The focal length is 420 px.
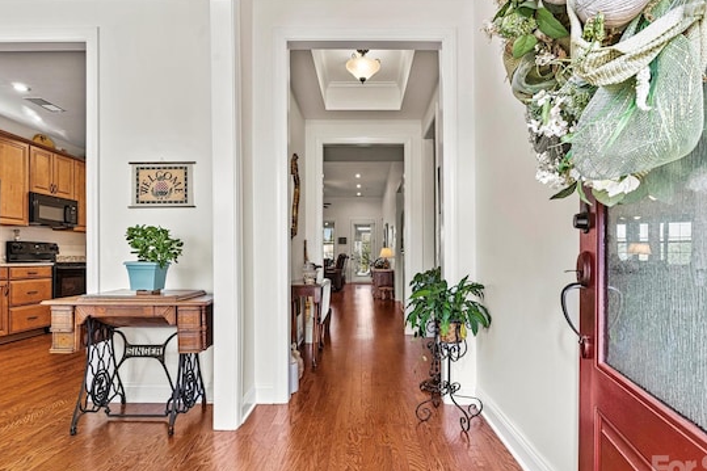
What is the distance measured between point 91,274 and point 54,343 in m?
0.68

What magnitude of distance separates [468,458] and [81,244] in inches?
256

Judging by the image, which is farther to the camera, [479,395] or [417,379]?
[417,379]

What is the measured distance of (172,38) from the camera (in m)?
2.95

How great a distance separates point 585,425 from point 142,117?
3.07 meters

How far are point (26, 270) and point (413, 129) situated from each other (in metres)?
4.90

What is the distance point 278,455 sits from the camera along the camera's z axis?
2.02 m

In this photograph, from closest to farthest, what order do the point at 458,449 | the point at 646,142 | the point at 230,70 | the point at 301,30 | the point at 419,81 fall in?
the point at 646,142
the point at 458,449
the point at 230,70
the point at 301,30
the point at 419,81

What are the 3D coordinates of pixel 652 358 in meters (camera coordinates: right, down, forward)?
(0.63, 0.26, 0.84)

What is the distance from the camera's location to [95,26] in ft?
9.75

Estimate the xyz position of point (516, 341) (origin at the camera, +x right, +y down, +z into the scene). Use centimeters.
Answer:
(81, 53, 203)

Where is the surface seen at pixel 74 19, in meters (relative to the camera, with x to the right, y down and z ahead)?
(-1.90, -1.47, 2.98)

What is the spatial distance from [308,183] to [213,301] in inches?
120

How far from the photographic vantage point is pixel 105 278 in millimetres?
2897

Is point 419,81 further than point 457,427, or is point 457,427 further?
point 419,81

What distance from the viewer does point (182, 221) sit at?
9.53 ft

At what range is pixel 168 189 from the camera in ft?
9.51

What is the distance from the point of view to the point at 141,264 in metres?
2.43

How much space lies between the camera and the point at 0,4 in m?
3.00

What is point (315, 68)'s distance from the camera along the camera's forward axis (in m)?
3.96

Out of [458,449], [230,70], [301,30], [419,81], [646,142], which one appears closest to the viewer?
[646,142]

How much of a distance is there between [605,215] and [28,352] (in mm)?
5298

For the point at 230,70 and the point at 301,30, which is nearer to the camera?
the point at 230,70
